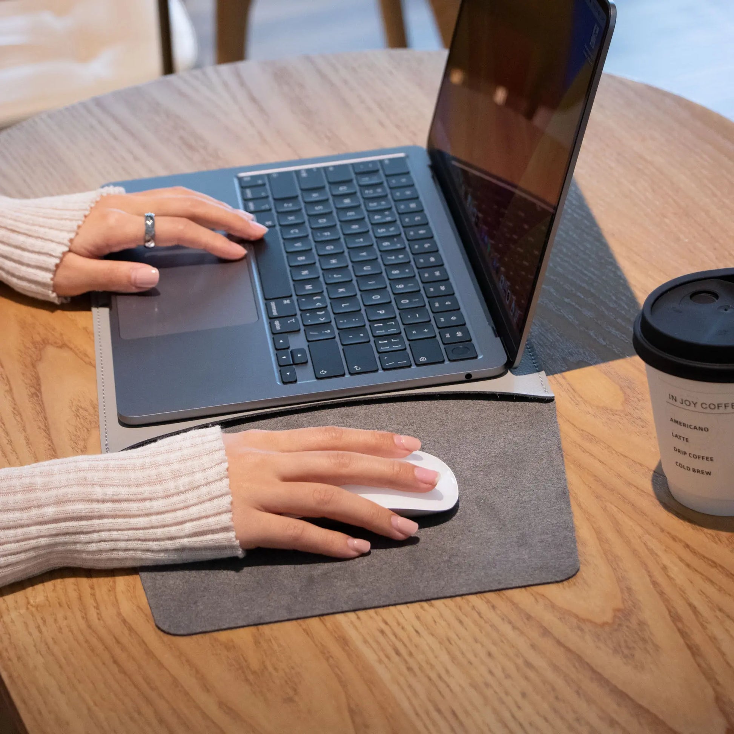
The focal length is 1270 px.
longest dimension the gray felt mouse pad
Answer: roughly 0.222 m
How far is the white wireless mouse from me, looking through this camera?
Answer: roughly 0.654 m
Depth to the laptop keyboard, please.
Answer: roughly 0.784 m
